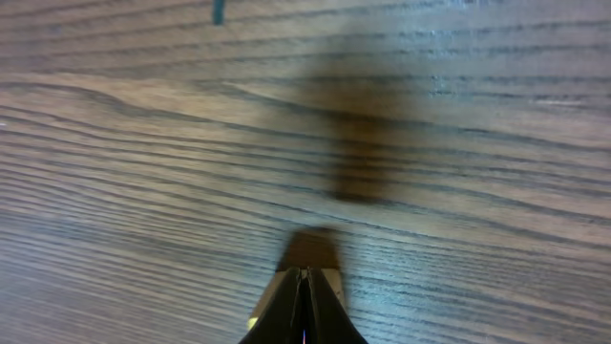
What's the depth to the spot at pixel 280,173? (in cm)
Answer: The depth is 13 cm.
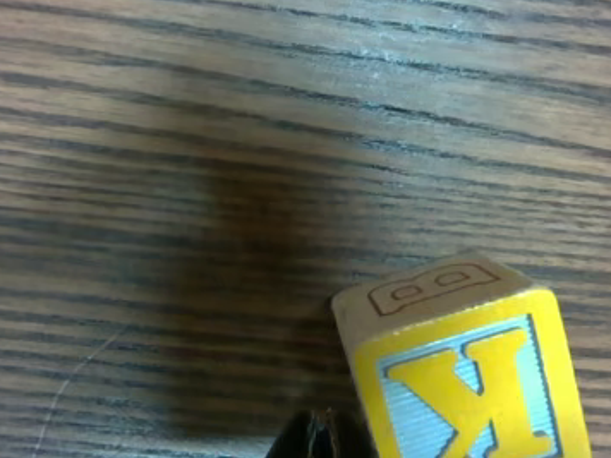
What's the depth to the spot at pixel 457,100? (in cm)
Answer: The depth is 10 cm.
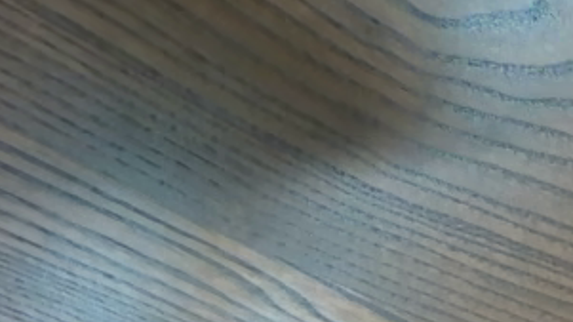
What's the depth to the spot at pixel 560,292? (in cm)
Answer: The depth is 22 cm.
